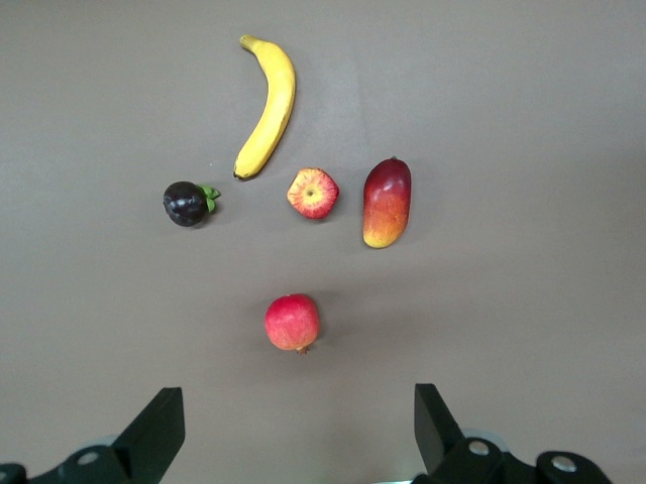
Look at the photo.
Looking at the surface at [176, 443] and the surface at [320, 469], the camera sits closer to the surface at [176, 443].
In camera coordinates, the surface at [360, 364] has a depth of 612 mm.
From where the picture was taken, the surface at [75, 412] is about 641 mm away.
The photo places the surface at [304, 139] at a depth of 554 mm.
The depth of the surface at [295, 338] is 538 mm.
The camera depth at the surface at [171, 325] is 610 mm.
